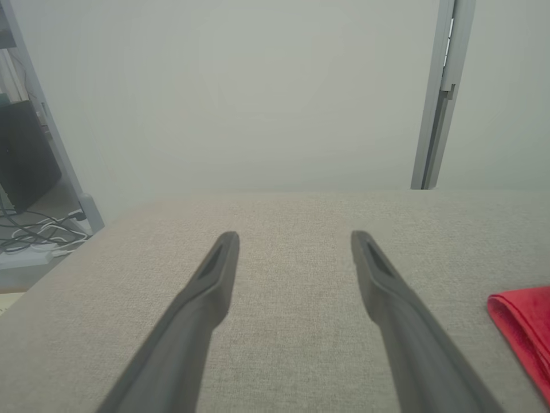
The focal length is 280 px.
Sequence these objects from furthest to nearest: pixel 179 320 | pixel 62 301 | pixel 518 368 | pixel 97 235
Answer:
pixel 97 235 → pixel 62 301 → pixel 518 368 → pixel 179 320

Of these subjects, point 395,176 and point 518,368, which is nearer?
point 518,368

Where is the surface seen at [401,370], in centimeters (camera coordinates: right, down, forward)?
(3.0, 3.9, 6.1)

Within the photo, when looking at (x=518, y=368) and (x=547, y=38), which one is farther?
(x=547, y=38)

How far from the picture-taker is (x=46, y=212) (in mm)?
1313

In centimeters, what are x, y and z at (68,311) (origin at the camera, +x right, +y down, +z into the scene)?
(-19.7, 10.1, 27.5)

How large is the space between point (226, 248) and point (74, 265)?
35.5cm

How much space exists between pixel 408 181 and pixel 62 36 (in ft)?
3.002

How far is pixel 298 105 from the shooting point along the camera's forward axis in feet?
2.241

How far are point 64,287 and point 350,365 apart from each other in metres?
0.309

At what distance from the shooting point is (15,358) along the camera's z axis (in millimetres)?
234

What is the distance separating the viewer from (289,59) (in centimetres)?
64.5

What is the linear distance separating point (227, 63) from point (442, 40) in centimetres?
48.1

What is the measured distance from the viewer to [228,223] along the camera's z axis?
1.259ft

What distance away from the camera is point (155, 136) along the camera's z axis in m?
0.768

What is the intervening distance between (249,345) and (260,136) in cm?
58.8

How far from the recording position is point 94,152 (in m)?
0.815

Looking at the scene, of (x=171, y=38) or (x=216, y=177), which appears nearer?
(x=171, y=38)

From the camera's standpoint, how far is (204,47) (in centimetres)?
66.0

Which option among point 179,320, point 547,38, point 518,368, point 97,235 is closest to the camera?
point 179,320

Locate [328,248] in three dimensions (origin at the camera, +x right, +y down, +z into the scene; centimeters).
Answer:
(5.9, 4.7, 30.4)

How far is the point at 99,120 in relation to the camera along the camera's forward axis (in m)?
0.771

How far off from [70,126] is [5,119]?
35.65 inches
